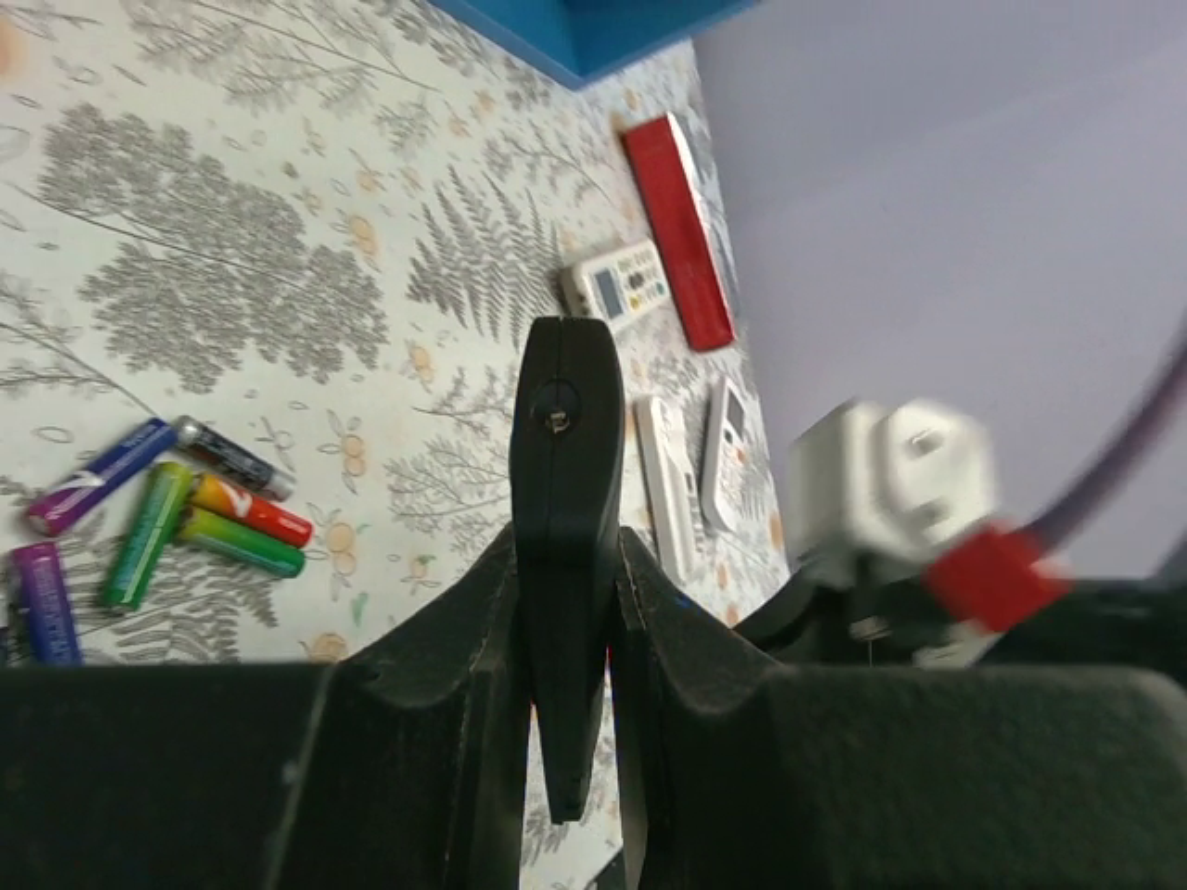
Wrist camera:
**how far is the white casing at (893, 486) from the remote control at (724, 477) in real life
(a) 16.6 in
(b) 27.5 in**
(a) 16.6 in

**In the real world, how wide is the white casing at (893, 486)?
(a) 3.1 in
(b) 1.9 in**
(b) 1.9 in

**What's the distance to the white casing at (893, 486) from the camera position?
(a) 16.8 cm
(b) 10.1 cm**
(a) 16.8 cm

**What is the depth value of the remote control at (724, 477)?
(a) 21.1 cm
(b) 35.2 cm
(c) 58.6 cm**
(c) 58.6 cm

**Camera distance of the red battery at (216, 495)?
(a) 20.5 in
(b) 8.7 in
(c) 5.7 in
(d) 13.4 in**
(b) 8.7 in

